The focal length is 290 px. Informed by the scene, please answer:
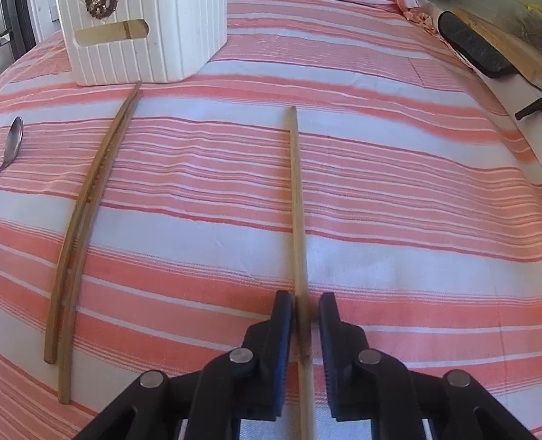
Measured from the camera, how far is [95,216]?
0.490 feet

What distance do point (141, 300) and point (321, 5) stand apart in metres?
0.551

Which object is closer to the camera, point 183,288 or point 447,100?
point 183,288

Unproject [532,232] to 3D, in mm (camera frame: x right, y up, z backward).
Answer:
(180, -9, -141)

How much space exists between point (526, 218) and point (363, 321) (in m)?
0.150

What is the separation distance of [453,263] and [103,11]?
324 mm

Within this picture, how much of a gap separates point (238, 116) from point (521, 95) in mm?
289

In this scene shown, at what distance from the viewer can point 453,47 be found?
1.108 feet

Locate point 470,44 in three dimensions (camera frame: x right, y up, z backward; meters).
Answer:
(0.276, 0.256, -0.287)

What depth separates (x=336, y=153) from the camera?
182 millimetres

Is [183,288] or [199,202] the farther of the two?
[199,202]

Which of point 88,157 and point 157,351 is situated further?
point 88,157

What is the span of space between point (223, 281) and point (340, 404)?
0.082 meters

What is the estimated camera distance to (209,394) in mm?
62

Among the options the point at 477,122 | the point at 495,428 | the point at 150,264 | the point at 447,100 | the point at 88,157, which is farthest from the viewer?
the point at 447,100

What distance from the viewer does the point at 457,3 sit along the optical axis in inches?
24.06

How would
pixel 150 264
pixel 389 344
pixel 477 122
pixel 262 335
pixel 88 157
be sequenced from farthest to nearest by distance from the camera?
pixel 477 122, pixel 88 157, pixel 150 264, pixel 389 344, pixel 262 335

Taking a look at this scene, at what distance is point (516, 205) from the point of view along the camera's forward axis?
0.512 ft

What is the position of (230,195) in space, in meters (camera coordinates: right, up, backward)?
(-0.023, 0.014, -0.161)

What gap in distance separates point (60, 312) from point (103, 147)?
118 millimetres

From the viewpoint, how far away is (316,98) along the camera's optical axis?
0.720ft

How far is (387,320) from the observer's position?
0.392 feet

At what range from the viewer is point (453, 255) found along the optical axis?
13.8 centimetres
